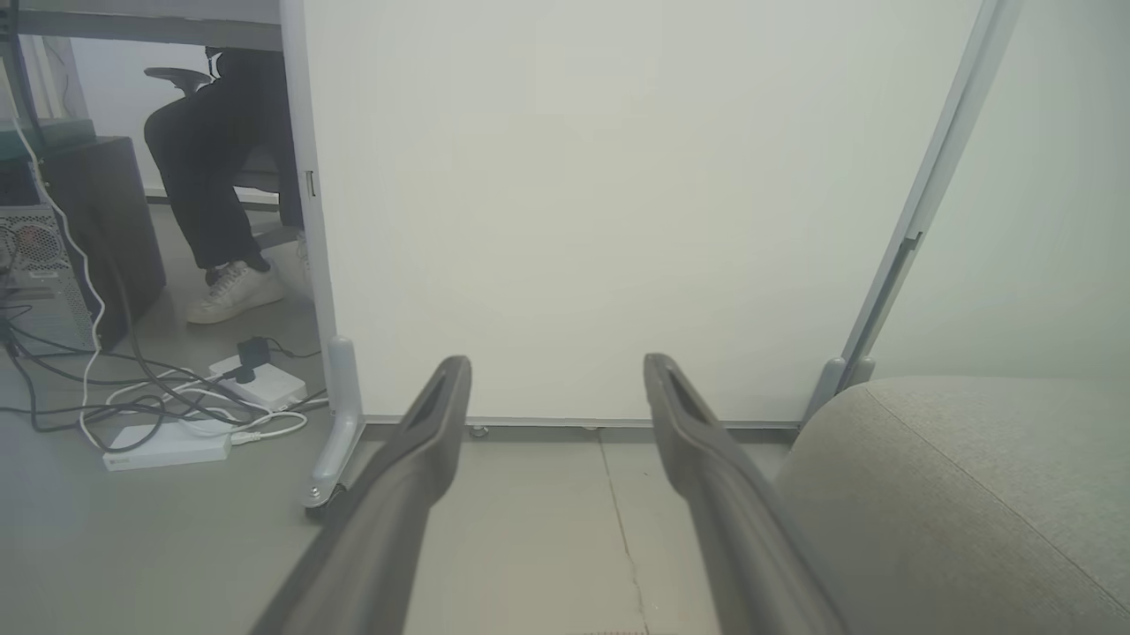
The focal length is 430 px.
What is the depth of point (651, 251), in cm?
70.4
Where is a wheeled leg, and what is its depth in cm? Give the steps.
Location: (323, 488)
Opposite edges: (323, 510), (353, 347)
Apparent size = √((353 - 323)² + (510 - 347)²) = 166 px
Real size ≈ 24.7 cm
Depth = focal length × real size / apparent size = 430 × 24.7 / 166 = 64.0 cm
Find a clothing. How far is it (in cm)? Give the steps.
Location: (229, 120)
Opposite edges: (212, 83), (234, 260)
Apparent size = √((234 - 212)² + (260 - 83)²) = 178 px
Real size ≈ 45.3 cm
Depth = focal length × real size / apparent size = 430 × 45.3 / 178 = 109.4 cm
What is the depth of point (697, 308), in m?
0.764
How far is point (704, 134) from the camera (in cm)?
63.3
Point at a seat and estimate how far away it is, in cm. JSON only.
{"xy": [257, 177], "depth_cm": 110.5}
